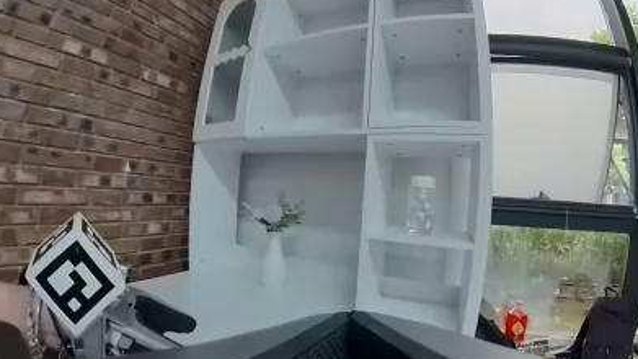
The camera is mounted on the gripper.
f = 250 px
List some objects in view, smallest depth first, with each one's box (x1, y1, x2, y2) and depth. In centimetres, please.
1. clear glass jar: [405, 176, 436, 235], 59.3 cm
2. green plant: [240, 194, 305, 232], 77.6 cm
3. white vase: [261, 232, 286, 290], 79.7 cm
4. green plant: [490, 227, 628, 286], 110.8 cm

